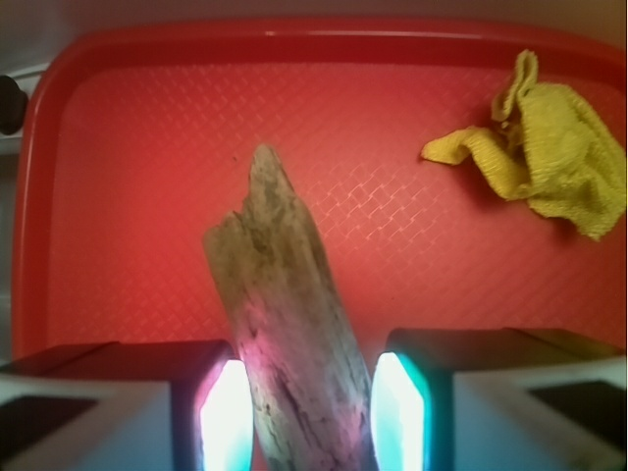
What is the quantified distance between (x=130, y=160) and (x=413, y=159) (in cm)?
16.8

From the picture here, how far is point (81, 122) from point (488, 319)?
27.3cm

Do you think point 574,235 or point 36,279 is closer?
point 574,235

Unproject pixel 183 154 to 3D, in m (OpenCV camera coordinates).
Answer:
(-0.070, -0.051, 0.192)

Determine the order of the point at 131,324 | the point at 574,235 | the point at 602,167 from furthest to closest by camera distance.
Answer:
the point at 131,324 > the point at 574,235 > the point at 602,167

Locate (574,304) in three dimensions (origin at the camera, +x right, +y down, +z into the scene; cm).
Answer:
(14.9, 3.5, 16.3)

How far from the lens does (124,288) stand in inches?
7.69

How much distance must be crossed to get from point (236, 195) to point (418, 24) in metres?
0.136

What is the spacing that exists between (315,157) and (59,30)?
18.3cm

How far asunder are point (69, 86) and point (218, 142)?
113 mm

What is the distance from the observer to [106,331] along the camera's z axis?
0.645 feet

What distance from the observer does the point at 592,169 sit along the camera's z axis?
5.45 inches

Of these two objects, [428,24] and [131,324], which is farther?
[131,324]

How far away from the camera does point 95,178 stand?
199mm

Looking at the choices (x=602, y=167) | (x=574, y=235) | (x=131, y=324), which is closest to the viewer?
(x=602, y=167)

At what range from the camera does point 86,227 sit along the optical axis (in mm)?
200

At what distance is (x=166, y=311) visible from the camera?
192mm

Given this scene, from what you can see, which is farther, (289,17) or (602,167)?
(289,17)

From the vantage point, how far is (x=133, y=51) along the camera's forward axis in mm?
190

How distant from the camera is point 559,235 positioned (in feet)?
0.541

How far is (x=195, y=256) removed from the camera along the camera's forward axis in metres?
0.190

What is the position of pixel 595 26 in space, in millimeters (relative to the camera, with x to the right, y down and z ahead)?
(159, -115, 147)

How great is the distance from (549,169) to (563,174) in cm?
2.1
